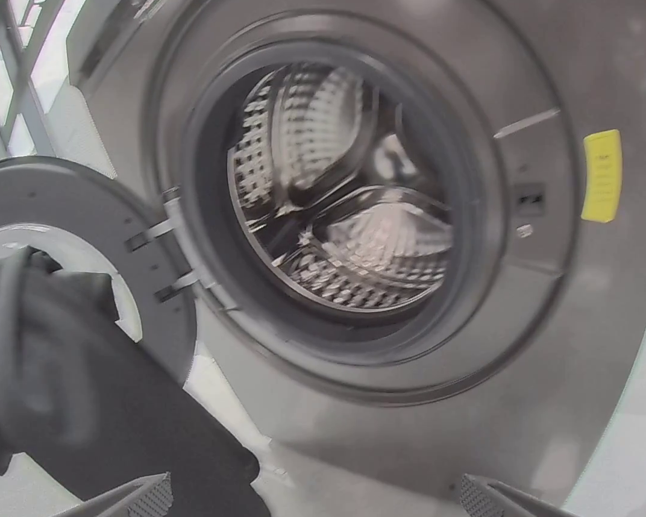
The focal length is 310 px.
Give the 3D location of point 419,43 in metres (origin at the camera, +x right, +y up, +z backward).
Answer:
(0.063, 0.143, -0.187)

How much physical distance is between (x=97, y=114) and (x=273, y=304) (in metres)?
0.368

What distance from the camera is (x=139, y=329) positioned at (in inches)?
14.52

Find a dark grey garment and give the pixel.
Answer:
(78, 401)

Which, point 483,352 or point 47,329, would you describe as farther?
point 483,352

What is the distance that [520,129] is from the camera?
0.179 metres

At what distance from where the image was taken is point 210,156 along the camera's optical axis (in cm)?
34.9

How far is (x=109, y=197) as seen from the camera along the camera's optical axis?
1.091 ft

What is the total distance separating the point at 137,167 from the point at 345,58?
0.311 metres

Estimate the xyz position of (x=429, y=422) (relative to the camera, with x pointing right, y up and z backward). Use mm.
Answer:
(127, -186, -321)

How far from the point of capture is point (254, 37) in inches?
9.29

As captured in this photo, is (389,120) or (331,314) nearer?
(331,314)

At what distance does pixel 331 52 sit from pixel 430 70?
69 millimetres

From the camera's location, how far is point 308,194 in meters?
0.634

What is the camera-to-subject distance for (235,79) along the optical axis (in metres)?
0.256

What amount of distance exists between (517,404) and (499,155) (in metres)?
0.223

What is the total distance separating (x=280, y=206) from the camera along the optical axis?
67.1cm

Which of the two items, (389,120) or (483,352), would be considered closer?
(483,352)
